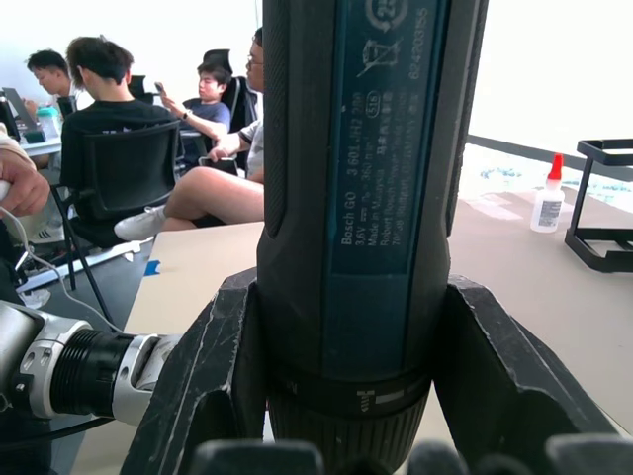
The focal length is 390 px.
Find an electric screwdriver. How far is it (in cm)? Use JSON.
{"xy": [368, 98], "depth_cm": 5.6}
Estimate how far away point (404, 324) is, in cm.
6.7
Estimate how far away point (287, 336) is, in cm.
7.1
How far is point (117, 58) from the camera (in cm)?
134.6
